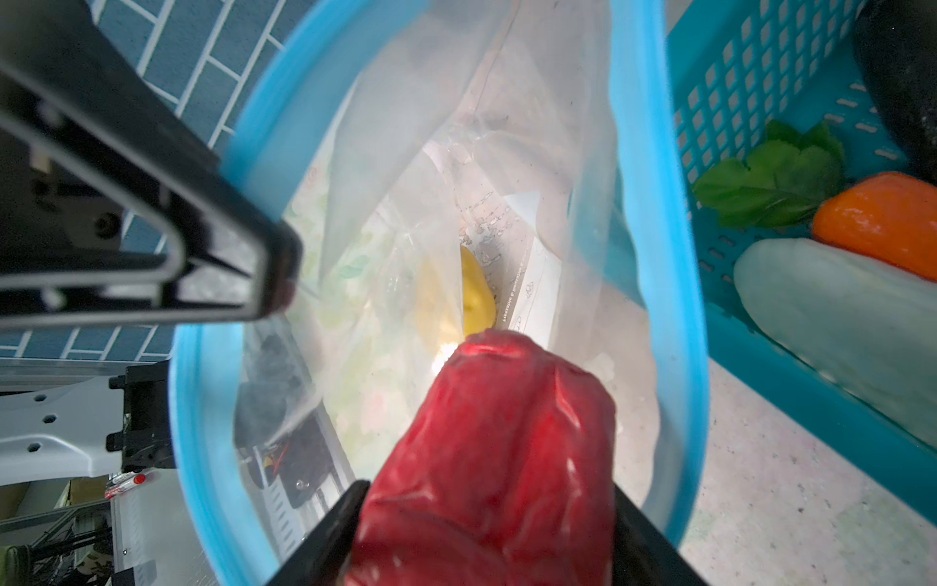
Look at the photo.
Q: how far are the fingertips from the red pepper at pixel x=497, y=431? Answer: ~35mm
